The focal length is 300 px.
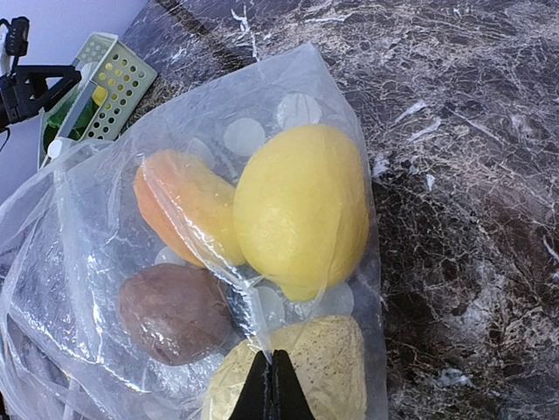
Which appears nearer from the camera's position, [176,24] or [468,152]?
[468,152]

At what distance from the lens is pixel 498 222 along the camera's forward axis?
119 millimetres

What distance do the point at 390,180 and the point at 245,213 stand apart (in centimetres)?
8.5

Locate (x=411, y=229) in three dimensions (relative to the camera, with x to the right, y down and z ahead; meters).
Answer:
(0.073, 0.010, 0.144)

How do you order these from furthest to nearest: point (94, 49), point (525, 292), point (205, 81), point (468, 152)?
point (94, 49) > point (205, 81) > point (468, 152) > point (525, 292)

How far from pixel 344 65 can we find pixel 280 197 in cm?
13.8

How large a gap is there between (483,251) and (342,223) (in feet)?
0.250

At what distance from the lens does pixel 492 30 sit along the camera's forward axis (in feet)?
0.459

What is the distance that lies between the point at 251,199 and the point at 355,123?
0.311ft

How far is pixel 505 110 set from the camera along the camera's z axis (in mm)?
128

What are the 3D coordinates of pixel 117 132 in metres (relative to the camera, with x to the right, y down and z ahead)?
(-0.213, -0.107, 0.367)

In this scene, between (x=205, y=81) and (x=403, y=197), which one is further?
(x=205, y=81)

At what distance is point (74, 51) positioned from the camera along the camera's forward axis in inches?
22.25

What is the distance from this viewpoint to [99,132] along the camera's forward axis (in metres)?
0.346

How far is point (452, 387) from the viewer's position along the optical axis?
0.356 feet

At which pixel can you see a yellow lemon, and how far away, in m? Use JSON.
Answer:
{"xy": [301, 206], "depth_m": 0.116}

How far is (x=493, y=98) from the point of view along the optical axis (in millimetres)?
134

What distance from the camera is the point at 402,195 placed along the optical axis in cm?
15.2
